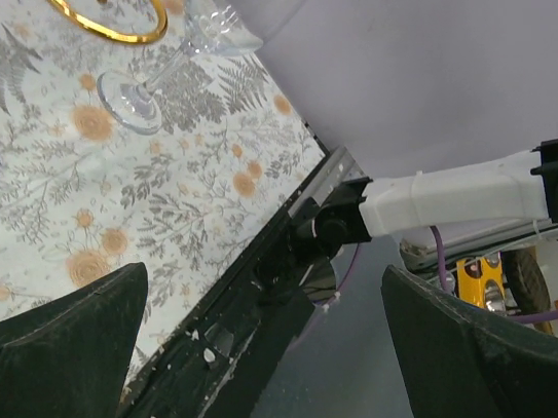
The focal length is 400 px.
**Question:** Tell me the distance from the camera to the point at <462, 327>.
a. 7.0 inches
b. 3.5 inches
c. 1.7 inches
d. 14.2 inches
**Answer:** b.

**Question:** Which is closer: the point at <380, 225>, the point at <362, 311>?
a. the point at <380, 225>
b. the point at <362, 311>
**Answer:** a.

**Question:** What's the depth to the point at <368, 288>?
a. 10.3 inches
b. 20.2 inches
c. 14.4 inches
d. 28.3 inches
**Answer:** d.

